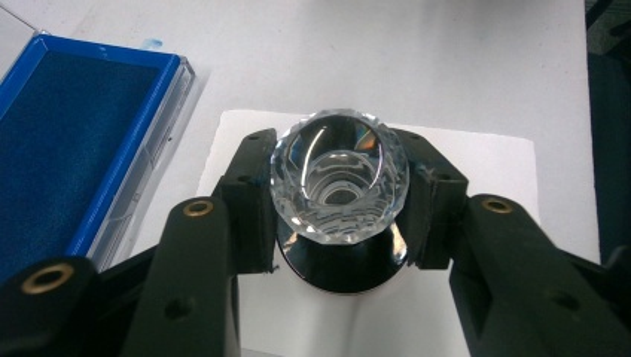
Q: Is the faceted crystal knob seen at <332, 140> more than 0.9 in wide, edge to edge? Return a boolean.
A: true
